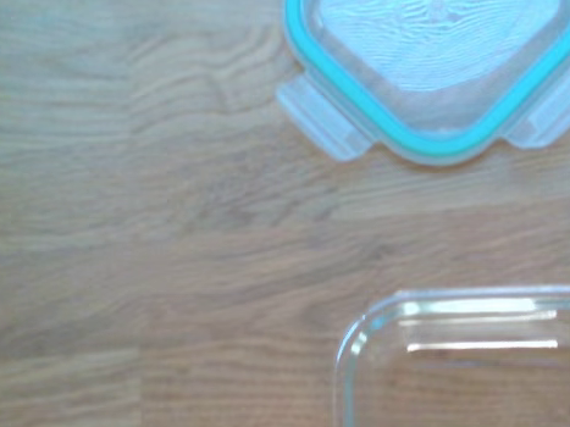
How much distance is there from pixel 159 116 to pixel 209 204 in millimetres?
52

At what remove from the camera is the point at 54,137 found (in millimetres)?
379

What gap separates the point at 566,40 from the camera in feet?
1.125

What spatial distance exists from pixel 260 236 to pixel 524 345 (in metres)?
0.133

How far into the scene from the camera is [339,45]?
1.202 ft

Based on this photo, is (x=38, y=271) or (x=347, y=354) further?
(x=38, y=271)

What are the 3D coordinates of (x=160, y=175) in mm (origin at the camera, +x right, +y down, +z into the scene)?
(-61, -19, 367)

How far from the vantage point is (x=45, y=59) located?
38.8 centimetres

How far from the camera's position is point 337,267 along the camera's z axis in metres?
0.345

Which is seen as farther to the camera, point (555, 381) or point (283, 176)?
point (283, 176)

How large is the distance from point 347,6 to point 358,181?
9.0cm

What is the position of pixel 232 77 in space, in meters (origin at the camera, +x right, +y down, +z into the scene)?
(-0.026, -0.068, 0.371)

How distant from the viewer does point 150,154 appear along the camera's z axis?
0.369m

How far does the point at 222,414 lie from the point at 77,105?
0.170 meters

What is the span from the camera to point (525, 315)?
328 mm

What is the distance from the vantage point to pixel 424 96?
35.5cm

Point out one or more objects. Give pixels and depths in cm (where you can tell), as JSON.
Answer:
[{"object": "empty glass food container", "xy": [507, 414]}, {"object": "lid", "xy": [442, 44], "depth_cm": 35.9}]
